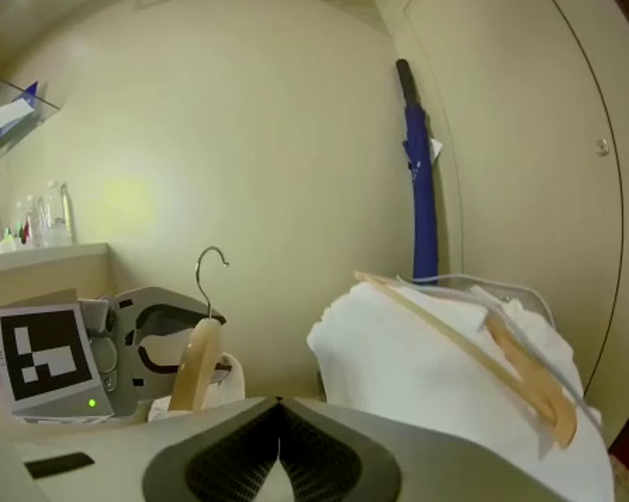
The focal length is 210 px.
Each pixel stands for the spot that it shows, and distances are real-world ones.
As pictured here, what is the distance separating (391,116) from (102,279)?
0.87 meters

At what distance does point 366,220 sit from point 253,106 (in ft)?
1.30

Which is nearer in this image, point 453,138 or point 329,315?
point 329,315

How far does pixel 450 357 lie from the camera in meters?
0.19

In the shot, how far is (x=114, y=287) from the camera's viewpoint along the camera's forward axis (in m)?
0.42

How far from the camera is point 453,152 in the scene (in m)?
0.48

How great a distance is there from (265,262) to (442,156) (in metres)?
0.53

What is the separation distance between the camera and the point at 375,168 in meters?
0.55

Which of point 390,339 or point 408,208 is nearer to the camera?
point 390,339

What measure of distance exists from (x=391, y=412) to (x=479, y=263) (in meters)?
0.43

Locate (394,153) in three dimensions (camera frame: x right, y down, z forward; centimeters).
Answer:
(21.5, -26.1, 55.5)

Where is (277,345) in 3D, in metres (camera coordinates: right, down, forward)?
(-0.093, 0.246, 0.519)

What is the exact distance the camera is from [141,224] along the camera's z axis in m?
0.43

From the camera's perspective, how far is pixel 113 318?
11.2cm

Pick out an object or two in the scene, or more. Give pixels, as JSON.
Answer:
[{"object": "hanger", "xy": [196, 363]}]

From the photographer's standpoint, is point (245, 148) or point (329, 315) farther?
point (245, 148)

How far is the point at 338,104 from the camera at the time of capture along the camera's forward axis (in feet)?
1.71

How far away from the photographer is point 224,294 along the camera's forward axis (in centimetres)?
48.6
